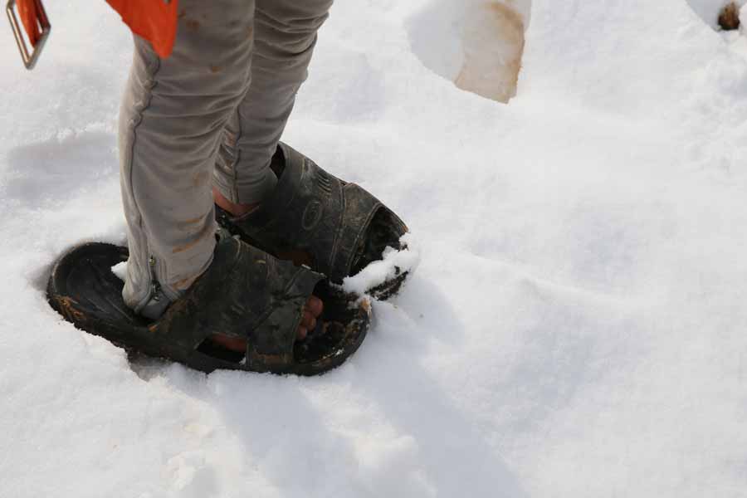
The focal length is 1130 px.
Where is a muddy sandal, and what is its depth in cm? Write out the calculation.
Position in the image: (217, 310)
Opposite edges: (47, 290), (366, 329)
Size in the image = sqrt((366 - 47)^2 + (329 - 290)^2) = 321 px
Physical size: about 24.4 cm
Depth = focal length * physical size / size in the image = 1130 * 24.4 / 321 = 85.9 cm
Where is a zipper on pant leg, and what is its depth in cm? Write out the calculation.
Position in the image: (154, 295)
Opposite edges: (153, 256), (155, 319)
Size in the image = sqrt((155 - 153)^2 + (319 - 256)^2) = 63 px
Physical size: about 4.6 cm
Depth = focal length * physical size / size in the image = 1130 * 4.6 / 63 = 82.5 cm
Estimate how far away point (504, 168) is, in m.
1.055
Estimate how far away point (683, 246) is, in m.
1.004
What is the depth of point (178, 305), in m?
0.840
